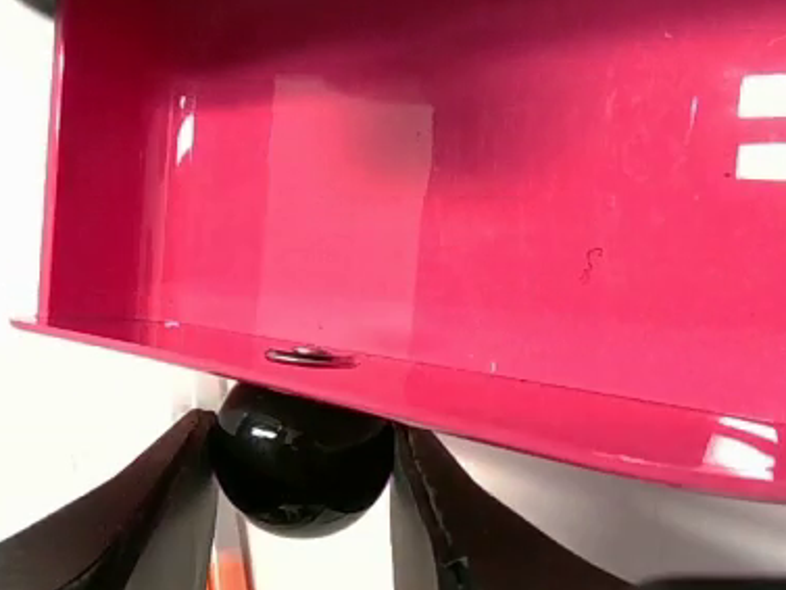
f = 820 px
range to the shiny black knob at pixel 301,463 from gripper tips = 23 mm
